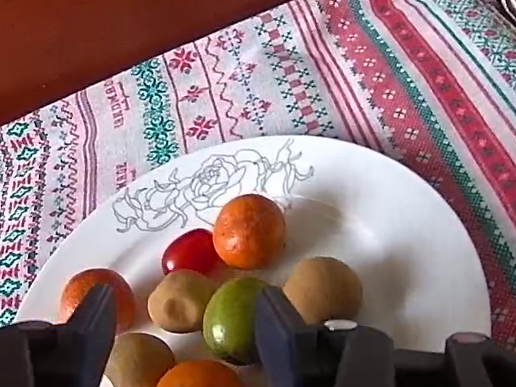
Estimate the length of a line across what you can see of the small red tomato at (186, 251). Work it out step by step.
Actual span ≈ 2.2 cm
Edges: (164, 251), (216, 251)
Span in pixels = 216 - 164 = 52 px
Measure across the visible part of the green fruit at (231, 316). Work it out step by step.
Actual span ≈ 3.0 cm
Edges: (226, 360), (237, 278)
Span in pixels = √((237 - 226)² + (360 - 278)²) = 83 px
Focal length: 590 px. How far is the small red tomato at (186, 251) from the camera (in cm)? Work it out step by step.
Distance = focal length × actual span / span in pixels = 590 × 2.2 / 52 = 25.0 cm
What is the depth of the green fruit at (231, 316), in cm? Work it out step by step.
Distance = focal length × actual span / span in pixels = 590 × 3.0 / 83 = 21.3 cm
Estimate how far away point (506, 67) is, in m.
0.250
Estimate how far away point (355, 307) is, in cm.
19.8
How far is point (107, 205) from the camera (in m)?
0.297
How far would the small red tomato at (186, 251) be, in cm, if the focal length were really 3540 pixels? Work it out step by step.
Distance = focal length × actual span / span in pixels = 3540 × 2.2 / 52 = 149.8 cm
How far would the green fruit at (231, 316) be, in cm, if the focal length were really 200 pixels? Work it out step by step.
Distance = focal length × actual span / span in pixels = 200 × 3.0 / 83 = 7.2 cm
